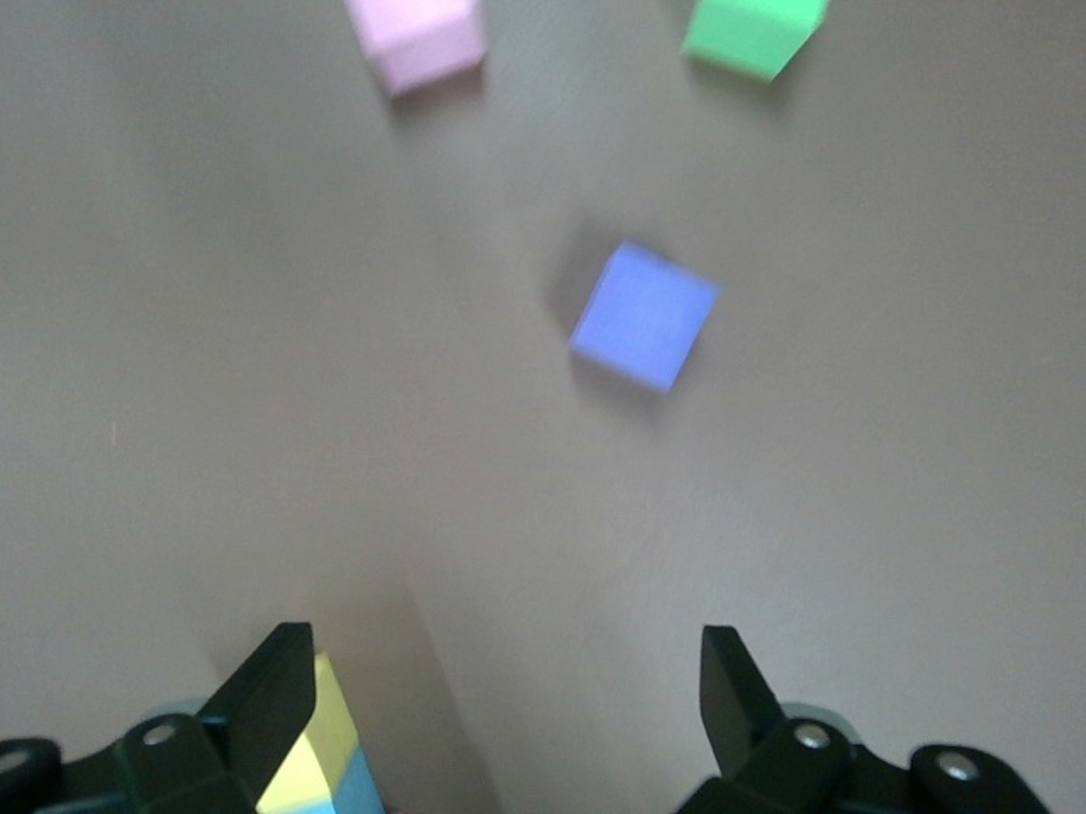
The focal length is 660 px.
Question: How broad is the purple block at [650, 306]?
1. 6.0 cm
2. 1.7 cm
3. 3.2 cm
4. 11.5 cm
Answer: 1

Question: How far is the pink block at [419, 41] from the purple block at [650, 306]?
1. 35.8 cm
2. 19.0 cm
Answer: 2

